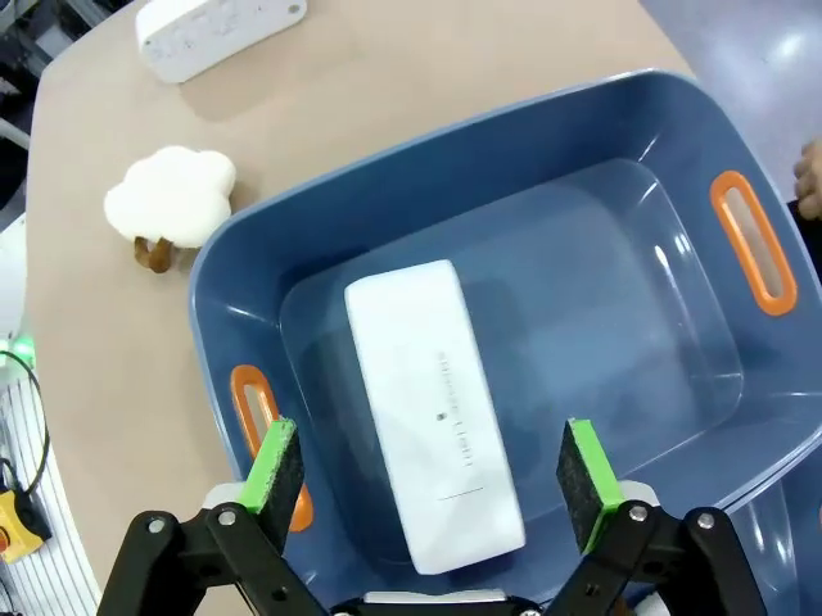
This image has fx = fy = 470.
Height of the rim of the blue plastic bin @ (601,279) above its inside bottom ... 0.09 metres
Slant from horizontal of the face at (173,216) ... 20 degrees
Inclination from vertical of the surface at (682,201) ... 7 degrees
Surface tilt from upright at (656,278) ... 88 degrees
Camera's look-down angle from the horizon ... 77 degrees
